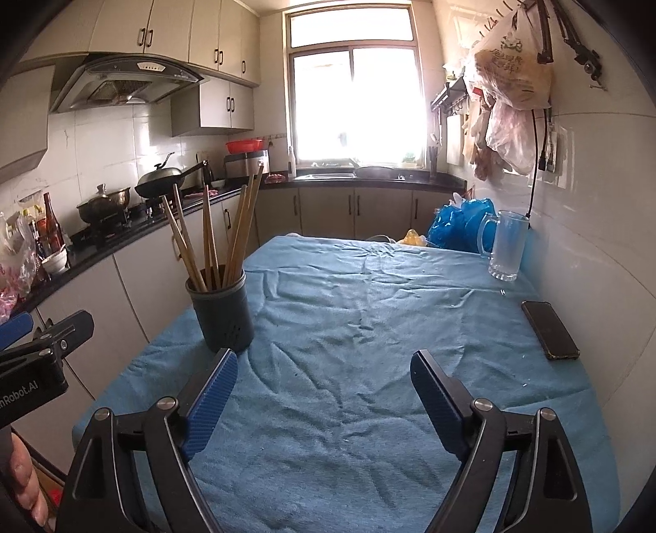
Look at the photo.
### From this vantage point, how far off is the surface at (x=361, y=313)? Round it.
~40cm

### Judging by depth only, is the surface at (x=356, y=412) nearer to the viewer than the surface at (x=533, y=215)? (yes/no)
Yes

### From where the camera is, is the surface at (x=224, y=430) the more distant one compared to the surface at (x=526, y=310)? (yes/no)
No

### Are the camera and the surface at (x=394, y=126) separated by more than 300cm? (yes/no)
No

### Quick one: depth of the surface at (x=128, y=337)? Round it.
~80cm

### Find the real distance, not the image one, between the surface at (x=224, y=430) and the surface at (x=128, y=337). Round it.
~92cm

